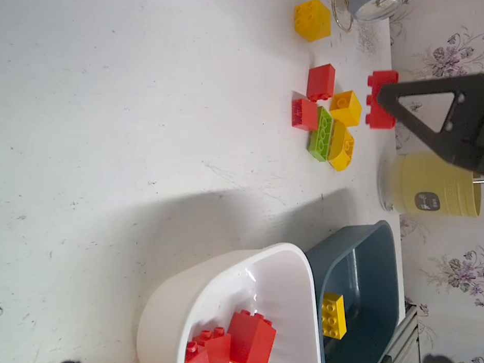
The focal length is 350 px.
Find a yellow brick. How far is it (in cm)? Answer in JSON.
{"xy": [312, 14], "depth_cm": 44.2}
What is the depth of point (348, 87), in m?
0.575
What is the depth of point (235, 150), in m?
0.349
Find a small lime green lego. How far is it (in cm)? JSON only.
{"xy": [319, 146], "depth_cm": 46.5}
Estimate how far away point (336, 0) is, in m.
0.553
